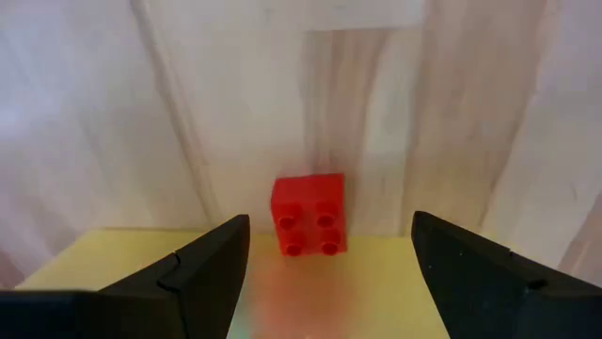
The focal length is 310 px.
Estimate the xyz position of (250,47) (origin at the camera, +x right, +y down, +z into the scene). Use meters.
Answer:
(-0.019, -0.046, 0.112)

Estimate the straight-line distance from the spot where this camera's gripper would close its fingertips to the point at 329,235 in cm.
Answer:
2.2

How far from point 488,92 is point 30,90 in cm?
18.6

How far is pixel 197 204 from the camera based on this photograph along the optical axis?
6.16 inches

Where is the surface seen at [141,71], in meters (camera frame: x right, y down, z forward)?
(-0.064, -0.040, 0.120)

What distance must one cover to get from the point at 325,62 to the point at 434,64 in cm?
3.9

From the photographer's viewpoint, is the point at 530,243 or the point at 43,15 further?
the point at 530,243

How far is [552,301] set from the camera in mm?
53

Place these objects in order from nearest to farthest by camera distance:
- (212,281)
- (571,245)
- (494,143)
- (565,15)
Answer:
(212,281) < (565,15) < (494,143) < (571,245)

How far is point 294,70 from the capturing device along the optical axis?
0.115m

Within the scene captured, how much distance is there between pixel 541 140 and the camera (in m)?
0.123

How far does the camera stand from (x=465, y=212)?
0.146m

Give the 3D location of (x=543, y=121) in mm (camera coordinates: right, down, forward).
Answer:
(94, -20, 118)

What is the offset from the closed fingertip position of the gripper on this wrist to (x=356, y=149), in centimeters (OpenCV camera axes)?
(1.3, -2.9, 2.2)

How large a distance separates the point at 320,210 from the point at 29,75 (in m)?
0.132

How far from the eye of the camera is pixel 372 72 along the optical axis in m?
0.113

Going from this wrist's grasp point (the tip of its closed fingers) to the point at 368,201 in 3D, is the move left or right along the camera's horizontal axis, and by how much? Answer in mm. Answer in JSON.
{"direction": "right", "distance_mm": 21}

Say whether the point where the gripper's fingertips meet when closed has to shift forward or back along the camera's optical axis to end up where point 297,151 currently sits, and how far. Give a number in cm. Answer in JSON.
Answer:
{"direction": "forward", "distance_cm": 2.5}

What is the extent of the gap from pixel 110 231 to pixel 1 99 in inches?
3.12

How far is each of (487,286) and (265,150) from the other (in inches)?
3.77

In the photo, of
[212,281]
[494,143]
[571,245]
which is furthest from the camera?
[571,245]

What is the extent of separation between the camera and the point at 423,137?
126 mm

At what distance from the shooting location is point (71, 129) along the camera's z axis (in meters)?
0.137

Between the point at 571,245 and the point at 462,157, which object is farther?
the point at 571,245

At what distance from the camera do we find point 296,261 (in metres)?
0.149

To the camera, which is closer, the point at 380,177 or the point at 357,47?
the point at 357,47

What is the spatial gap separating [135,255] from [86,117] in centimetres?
7.1
